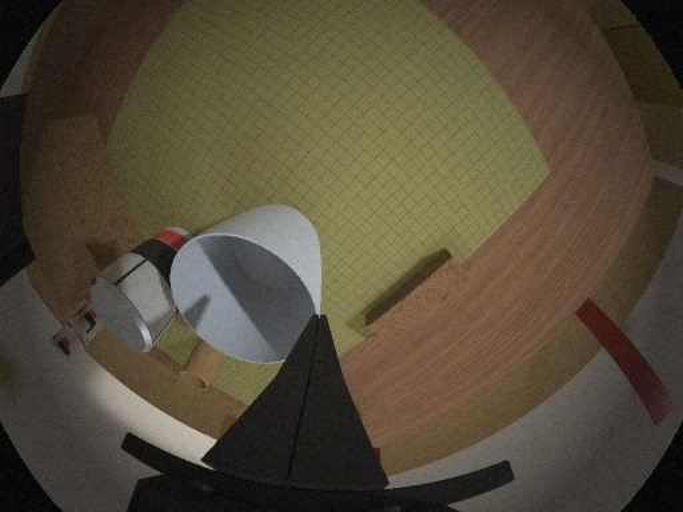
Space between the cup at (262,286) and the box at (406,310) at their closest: 7 cm
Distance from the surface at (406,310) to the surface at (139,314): 22 cm
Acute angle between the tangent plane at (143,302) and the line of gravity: 0 deg
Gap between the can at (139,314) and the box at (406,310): 17 cm
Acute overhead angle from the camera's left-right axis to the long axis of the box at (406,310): 48 deg
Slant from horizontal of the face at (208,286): 85 deg
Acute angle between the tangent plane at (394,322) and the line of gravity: 90 deg
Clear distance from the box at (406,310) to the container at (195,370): 19 cm
